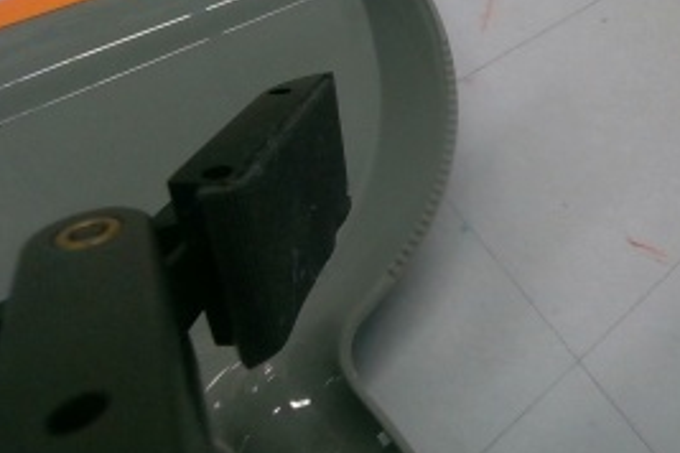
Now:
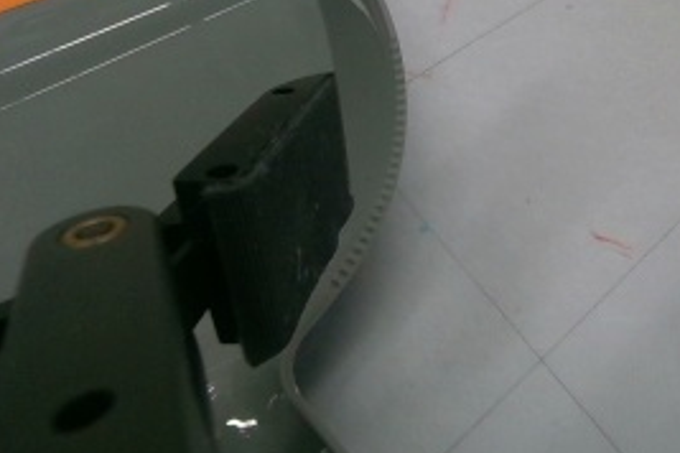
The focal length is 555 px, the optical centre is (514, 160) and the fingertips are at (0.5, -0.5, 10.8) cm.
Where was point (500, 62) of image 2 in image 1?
[539, 70]
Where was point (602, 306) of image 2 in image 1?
[637, 310]
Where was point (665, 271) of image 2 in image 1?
out of view
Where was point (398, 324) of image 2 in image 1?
[440, 320]
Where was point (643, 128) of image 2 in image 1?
[676, 138]
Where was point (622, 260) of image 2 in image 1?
[657, 266]
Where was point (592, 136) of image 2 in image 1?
[627, 144]
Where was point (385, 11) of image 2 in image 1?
[436, 15]
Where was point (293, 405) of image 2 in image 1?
[350, 389]
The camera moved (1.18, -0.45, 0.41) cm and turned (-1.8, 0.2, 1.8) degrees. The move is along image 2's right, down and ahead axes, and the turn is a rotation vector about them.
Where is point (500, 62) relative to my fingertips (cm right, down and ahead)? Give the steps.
In image 1: (539, 70)
Lens distortion: small
Corrected for the turn = (539, 70) rotated by (1.8, -0.2, -1.8) degrees = (534, 51)
Disparity in x = 534 - 500 = 34 px
Pixels from centre = 534 - 514 = 20 px
Depth = (focal length * move right - pixels from centre * move ahead) / disparity = (555 * 1.18 - 20 * 0.41) / 34 = (654.9 - 8.2) / 34 = 646.7 / 34 = 19.0 cm
Right of the camera = (x - centre x) * depth / focal length = (500 - 514) * 19.0 / 555 = -0.5 cm
Down from the camera = (y - centre y) * depth / focal length = (62 - 160) * 19.0 / 555 = -3.4 cm
Offset = (right, down, depth) - fingertips = (-0.5, -3.4, 19.0) - (0.5, -0.5, 10.8) = (-1.0, -2.9, 8.2) cm
Would closing now pinch that exact spot? no
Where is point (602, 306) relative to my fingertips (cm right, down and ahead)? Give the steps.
In image 1: (637, 310)
Lens distortion: small
Corrected for the turn = (637, 310) rotated by (1.8, -0.2, -1.8) degrees = (638, 287)
Disparity in x = 638 - 602 = 36 px
Pixels from centre = 638 - 514 = 124 px
Depth = (focal length * move right - pixels from centre * move ahead) / disparity = (555 * 1.18 - 124 * 0.41) / 36 = (654.9 - 50.84) / 36 = 604.06 / 36 = 16.8 cm
Right of the camera = (x - centre x) * depth / focal length = (602 - 514) * 16.8 / 555 = 2.7 cm
Down from the camera = (y - centre y) * depth / focal length = (306 - 160) * 16.8 / 555 = 4.4 cm
Offset = (right, down, depth) - fingertips = (2.7, 4.4, 16.8) - (0.5, -0.5, 10.8) = (2.2, 4.9, 6.0) cm
Would closing now pinch that exact spot? no
